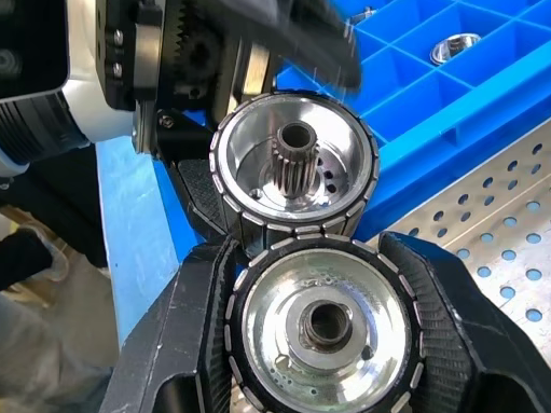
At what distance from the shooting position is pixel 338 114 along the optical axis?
0.096 m

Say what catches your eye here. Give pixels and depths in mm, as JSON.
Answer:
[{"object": "metal roller", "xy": [326, 331], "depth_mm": 74}]

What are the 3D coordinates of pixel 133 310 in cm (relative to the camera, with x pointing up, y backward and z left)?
(-6.5, -26.2, 9.0)

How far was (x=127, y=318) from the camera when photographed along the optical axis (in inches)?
10.17

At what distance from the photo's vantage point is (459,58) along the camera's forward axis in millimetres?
256

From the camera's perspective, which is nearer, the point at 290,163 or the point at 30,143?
the point at 290,163

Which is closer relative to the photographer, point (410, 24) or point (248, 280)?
point (248, 280)

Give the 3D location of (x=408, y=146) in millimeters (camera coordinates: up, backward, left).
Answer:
(29, -204, -62)

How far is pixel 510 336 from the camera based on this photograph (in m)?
0.063

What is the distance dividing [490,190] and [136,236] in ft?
0.768

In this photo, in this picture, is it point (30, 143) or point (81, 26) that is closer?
point (81, 26)

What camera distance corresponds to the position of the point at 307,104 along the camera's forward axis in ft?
0.319

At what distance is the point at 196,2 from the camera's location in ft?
0.367

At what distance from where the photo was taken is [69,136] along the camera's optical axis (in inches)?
7.49

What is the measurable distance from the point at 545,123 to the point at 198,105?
16.2 cm

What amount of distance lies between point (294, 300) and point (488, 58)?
245 mm

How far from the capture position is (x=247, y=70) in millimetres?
129

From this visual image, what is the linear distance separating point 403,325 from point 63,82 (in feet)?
0.378
